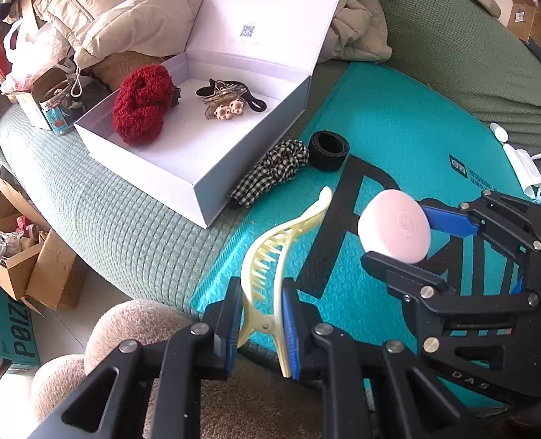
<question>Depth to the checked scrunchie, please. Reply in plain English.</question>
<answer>From the look of it, the checked scrunchie is 0.218 m from the camera.</answer>
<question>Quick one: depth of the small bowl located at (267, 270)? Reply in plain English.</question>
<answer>I don't see any small bowl in this image.</answer>
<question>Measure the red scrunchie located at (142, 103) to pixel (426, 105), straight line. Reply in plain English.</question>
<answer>The red scrunchie located at (142, 103) and pixel (426, 105) are 0.527 m apart.</answer>
